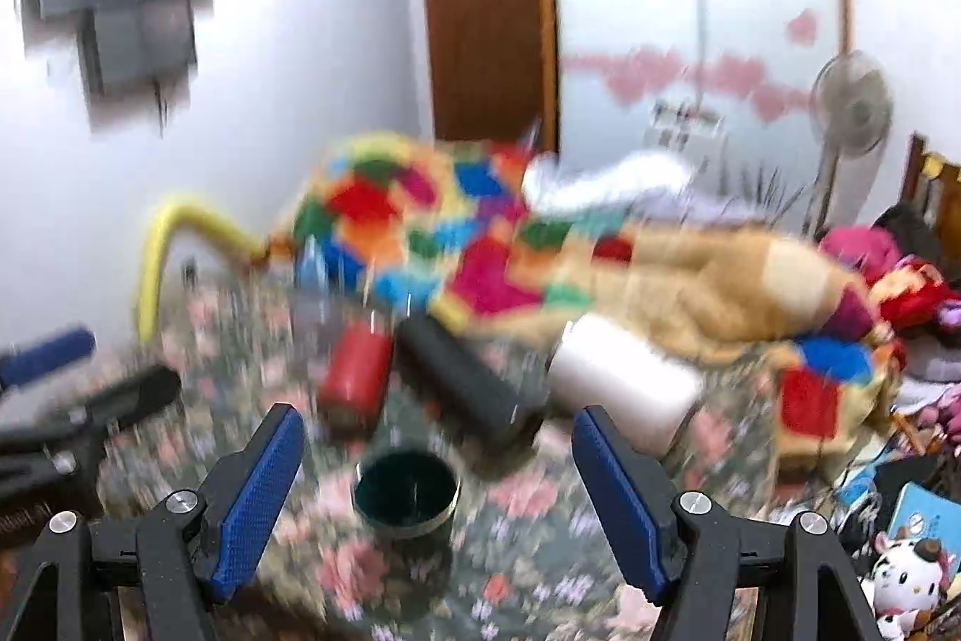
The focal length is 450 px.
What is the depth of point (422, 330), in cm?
45.7
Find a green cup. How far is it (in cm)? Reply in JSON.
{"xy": [405, 492], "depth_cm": 31.4}
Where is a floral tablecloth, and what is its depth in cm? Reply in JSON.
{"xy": [519, 602], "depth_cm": 27.1}
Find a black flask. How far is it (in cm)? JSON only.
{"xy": [468, 390], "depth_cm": 38.6}
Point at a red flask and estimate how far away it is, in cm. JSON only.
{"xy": [355, 375], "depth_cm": 42.0}
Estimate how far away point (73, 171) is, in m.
0.95
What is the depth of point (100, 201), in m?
1.06
